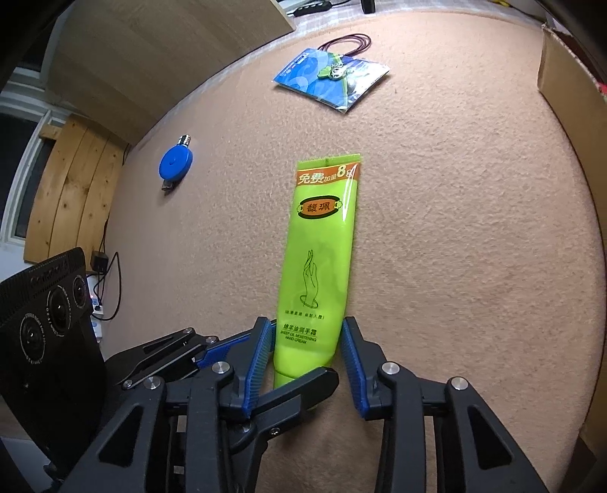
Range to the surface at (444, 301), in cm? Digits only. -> 10.3
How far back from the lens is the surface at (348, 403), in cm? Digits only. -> 11.9
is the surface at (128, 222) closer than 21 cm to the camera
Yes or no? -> No.
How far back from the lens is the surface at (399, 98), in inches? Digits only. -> 4.9
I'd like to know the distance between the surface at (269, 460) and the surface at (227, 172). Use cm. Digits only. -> 25.5
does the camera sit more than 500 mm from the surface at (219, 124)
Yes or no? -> No.
